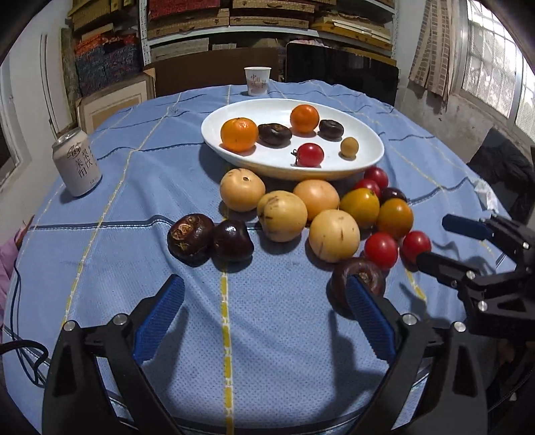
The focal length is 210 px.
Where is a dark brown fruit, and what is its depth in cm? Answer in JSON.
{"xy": [233, 245], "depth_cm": 14.3}
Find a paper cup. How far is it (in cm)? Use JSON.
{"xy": [257, 76], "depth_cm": 44.3}
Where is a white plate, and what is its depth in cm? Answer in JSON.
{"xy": [257, 110], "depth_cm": 33.1}
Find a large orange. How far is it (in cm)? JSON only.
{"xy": [238, 132], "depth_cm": 22.4}
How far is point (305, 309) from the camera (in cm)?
13.0
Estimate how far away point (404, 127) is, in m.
0.379
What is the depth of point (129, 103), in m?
0.954
